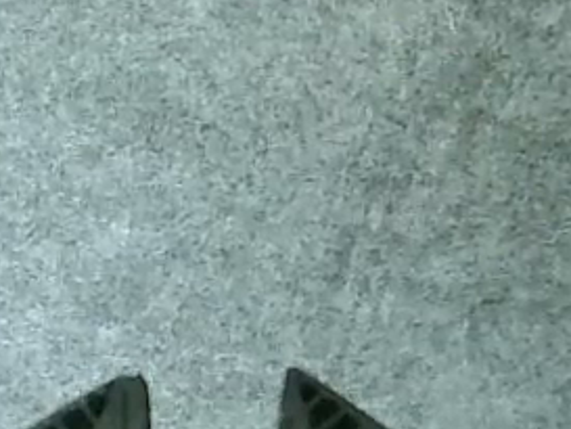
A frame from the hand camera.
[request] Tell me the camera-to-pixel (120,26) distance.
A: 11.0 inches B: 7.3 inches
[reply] A
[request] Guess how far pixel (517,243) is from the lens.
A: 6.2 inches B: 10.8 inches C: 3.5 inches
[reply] B
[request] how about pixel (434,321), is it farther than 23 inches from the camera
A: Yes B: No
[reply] B
